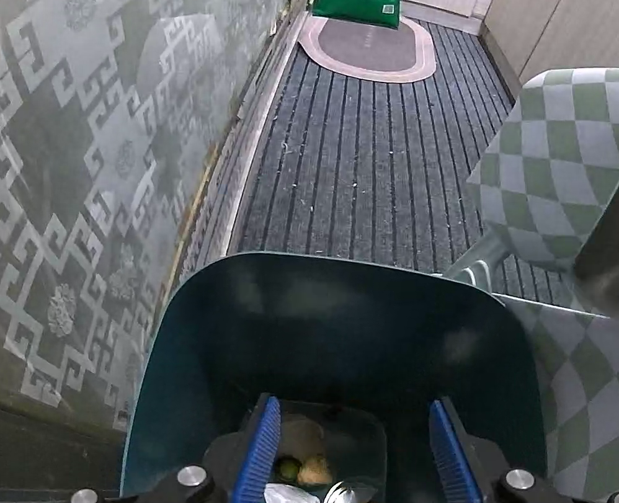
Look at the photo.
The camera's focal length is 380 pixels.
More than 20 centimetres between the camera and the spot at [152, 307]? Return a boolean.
True
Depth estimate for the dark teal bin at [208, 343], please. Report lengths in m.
It's 0.252 metres away.
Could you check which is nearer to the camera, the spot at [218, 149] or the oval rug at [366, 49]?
The spot at [218, 149] is closer.
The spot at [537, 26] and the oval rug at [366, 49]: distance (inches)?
About 18.3 inches.
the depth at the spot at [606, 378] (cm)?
14.8 centimetres from the camera.
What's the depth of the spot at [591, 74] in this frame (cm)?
Estimated at 18.5 centimetres.
